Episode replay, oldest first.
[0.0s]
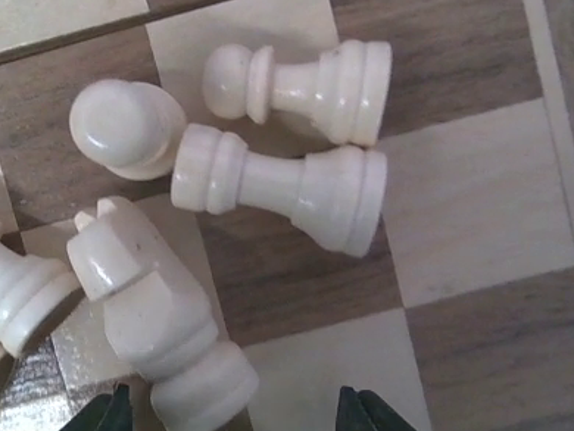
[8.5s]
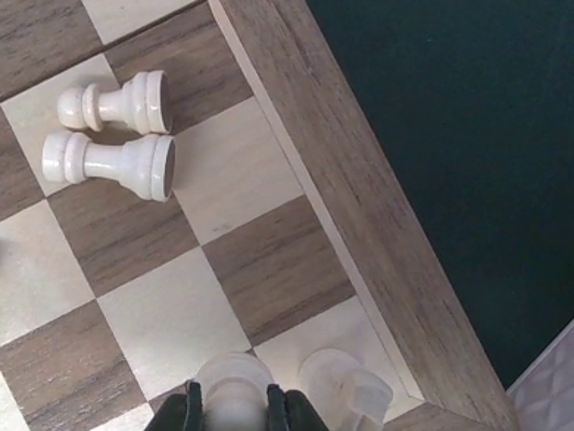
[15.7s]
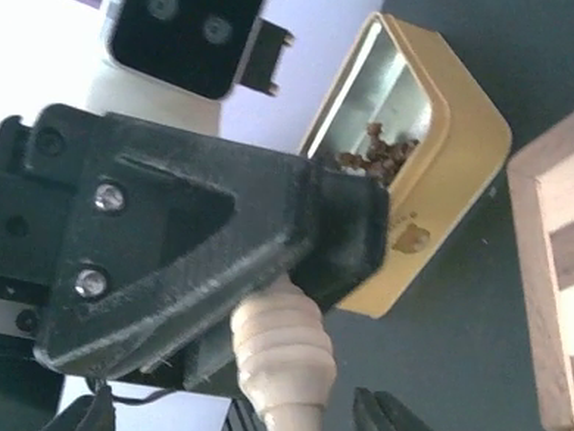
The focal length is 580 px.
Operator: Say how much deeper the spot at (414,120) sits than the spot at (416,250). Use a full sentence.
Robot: The offset in depth of the spot at (414,120) relative to the spot at (416,250) is 7.6 centimetres.
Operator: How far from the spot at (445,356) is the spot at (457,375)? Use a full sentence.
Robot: The distance separating the spot at (457,375) and the spot at (445,356) is roughly 1.7 centimetres.
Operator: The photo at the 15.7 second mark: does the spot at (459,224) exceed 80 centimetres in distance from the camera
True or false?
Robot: false
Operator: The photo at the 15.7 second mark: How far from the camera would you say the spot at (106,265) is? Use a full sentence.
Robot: The estimated depth of the spot at (106,265) from the camera is 13.3 centimetres.
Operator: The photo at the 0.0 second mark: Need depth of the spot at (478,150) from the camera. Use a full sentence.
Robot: The photo places the spot at (478,150) at a depth of 10.1 centimetres.
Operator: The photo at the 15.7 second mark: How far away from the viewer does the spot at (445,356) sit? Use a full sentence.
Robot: Measured from the camera, the spot at (445,356) is 37.5 centimetres away.
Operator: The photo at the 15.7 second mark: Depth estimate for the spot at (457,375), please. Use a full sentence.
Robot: From where the picture was taken, the spot at (457,375) is about 35.9 centimetres away.
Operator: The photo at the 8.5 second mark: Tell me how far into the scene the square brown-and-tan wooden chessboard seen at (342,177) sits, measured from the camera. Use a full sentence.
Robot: The range from the camera to the square brown-and-tan wooden chessboard seen at (342,177) is 15.5 centimetres.
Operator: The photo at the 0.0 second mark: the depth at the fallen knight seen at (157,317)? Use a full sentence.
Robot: The camera is separated from the fallen knight seen at (157,317) by 8.5 centimetres.
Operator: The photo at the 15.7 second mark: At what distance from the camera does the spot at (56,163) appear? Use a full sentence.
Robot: The range from the camera to the spot at (56,163) is 14.4 centimetres.
